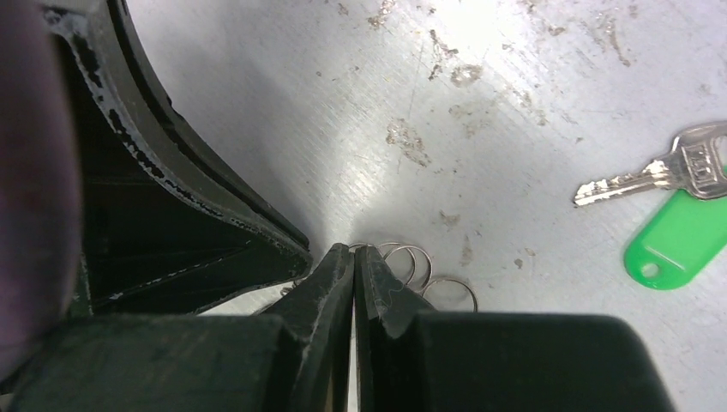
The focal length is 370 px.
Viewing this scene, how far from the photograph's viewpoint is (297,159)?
159 millimetres

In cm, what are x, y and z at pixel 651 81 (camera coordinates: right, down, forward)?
(9.7, -4.2, 12.3)

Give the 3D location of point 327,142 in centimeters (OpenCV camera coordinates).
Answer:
(-1.4, -2.6, 15.4)

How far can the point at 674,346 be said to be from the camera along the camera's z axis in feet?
0.468

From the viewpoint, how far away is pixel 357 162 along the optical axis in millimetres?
154

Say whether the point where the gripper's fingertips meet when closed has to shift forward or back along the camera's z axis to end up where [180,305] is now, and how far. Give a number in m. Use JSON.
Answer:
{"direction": "back", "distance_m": 0.020}

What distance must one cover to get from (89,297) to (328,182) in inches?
3.58

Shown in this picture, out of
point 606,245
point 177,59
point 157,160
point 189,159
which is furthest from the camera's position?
point 177,59

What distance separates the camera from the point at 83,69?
67mm

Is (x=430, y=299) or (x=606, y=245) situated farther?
(x=430, y=299)

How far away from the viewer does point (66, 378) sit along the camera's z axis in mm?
30

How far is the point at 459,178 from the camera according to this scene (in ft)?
0.478

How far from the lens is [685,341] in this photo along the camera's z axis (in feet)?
0.463

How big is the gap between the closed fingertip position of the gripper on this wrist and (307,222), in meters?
0.029

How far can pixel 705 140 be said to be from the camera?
12.2 cm

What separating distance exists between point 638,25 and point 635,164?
0.150 feet

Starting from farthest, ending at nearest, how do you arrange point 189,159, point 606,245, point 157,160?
point 606,245
point 189,159
point 157,160

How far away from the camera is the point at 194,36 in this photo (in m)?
0.156

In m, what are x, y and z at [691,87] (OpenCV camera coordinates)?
(0.109, -0.039, 0.121)

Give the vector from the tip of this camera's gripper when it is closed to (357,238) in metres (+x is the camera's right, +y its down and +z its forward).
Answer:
(0.001, -0.004, 0.013)

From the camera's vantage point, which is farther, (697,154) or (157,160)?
(697,154)

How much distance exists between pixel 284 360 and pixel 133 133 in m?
0.061

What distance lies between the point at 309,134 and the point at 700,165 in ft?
0.459

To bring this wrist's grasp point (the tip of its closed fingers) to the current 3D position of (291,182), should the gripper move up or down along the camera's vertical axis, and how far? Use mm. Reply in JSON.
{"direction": "up", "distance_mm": 28}

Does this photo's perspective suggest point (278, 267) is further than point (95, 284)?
Yes

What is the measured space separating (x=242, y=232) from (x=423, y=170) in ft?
0.237
